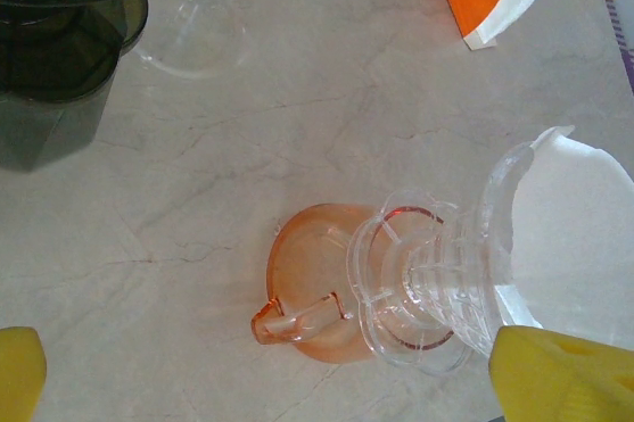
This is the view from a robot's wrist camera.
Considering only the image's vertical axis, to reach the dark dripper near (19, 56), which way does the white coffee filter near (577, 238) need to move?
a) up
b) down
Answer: a)
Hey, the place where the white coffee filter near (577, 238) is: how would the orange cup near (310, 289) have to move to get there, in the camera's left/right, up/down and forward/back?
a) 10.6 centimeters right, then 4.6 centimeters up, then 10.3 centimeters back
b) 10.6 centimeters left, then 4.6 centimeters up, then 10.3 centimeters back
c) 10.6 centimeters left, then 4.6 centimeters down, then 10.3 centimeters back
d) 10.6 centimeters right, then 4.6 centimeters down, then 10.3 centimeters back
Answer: a)
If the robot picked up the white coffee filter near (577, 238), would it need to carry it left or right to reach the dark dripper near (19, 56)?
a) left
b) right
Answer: a)
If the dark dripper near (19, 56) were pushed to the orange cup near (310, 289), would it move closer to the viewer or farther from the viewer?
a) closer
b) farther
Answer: b)
